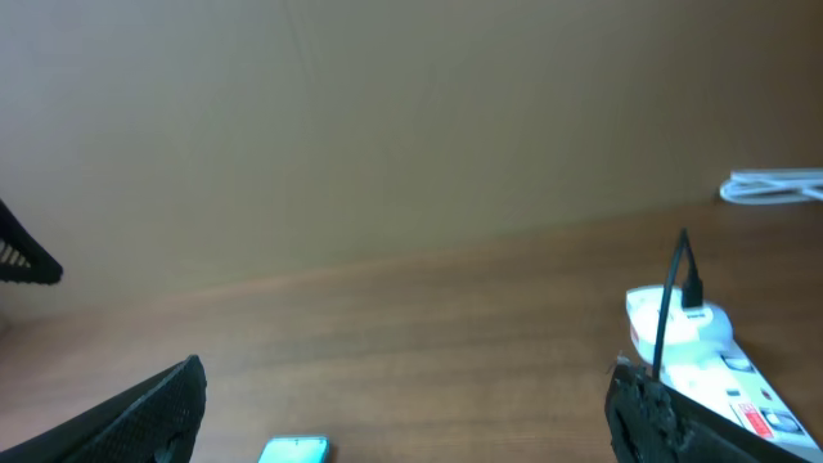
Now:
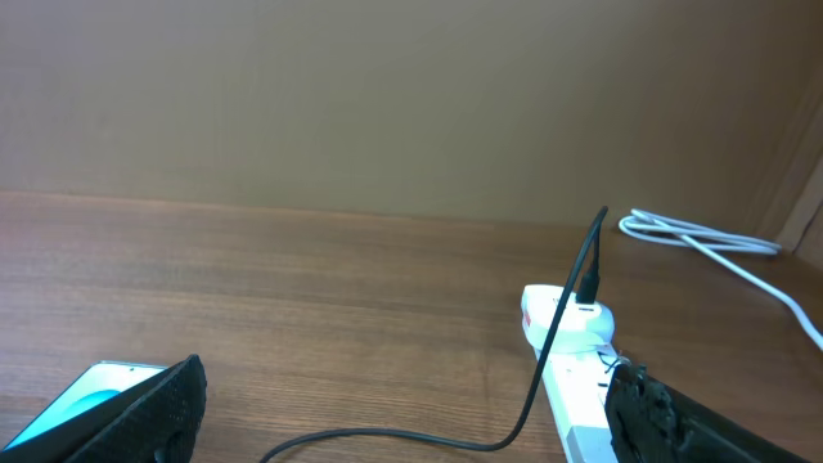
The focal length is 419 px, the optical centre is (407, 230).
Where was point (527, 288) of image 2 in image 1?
[630, 296]
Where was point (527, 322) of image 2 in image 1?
[635, 337]
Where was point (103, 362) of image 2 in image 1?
[274, 438]
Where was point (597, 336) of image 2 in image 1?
[715, 342]
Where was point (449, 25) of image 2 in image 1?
[486, 55]
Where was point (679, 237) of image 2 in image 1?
[798, 192]
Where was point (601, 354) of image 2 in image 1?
[725, 358]
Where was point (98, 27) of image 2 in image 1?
[197, 152]
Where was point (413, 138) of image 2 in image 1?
[479, 166]
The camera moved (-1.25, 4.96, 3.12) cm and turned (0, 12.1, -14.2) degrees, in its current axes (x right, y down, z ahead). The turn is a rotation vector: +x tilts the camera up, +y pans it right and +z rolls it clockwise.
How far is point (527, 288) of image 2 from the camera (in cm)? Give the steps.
In image 1: (630, 296)
Lens distortion: small
With the camera's turn undone = (630, 296) rotated by (0, -12.1, 14.2) degrees = (507, 329)
Disparity in y = 329 − 288 = 41 px
Pixels from centre = 329 − 230 = 99 px
Depth = (focal length × move down − pixels from centre × move ahead) / disparity = (419 × 4.96 − 99 × 3.12) / 41 = (2078.24 − 308.88) / 41 = 1769.36 / 41 = 43.2 cm
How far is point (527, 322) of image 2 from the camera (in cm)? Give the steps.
In image 1: (635, 337)
Lens distortion: small
With the camera's turn undone = (635, 337) rotated by (0, -12.1, 14.2) degrees = (502, 367)
Disparity in y = 367 − 322 = 45 px
Pixels from centre = 367 − 230 = 137 px
Depth = (focal length × move down − pixels from centre × move ahead) / disparity = (419 × 4.96 − 137 × 3.12) / 45 = (2078.24 − 427.44) / 45 = 1650.8 / 45 = 36.7 cm
